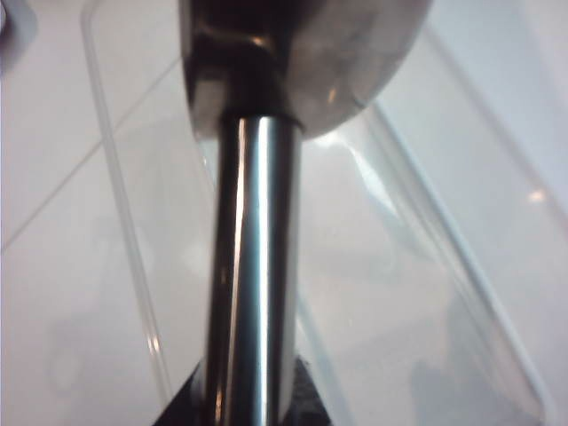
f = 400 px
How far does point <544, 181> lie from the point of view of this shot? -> 22.4 cm, roughly.
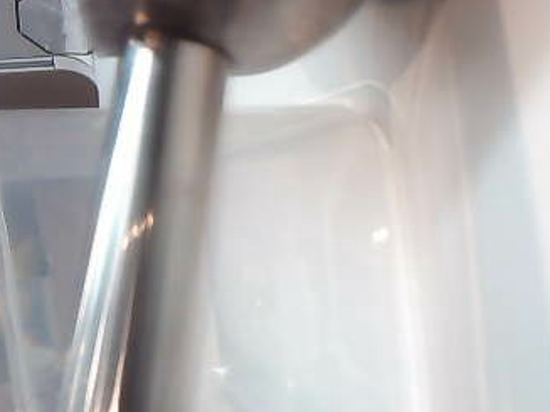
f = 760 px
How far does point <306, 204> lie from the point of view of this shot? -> 24.5 cm, roughly.
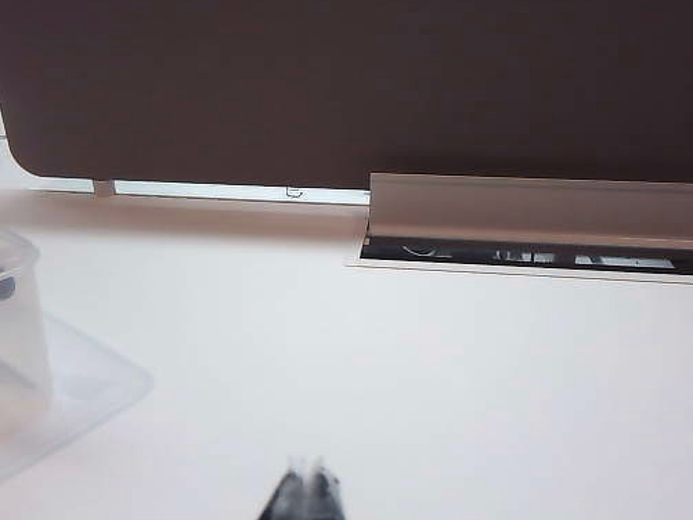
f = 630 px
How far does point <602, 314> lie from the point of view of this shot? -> 50.5 cm, roughly.
